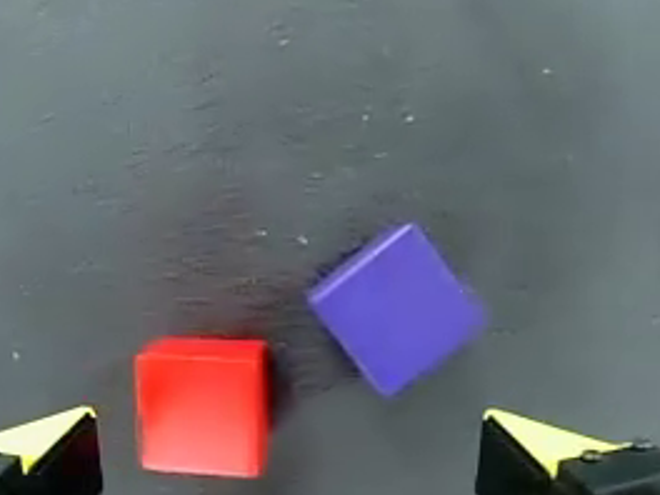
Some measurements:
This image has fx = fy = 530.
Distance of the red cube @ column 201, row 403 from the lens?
121 mm
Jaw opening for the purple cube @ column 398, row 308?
31 mm
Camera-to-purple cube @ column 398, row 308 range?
119 mm
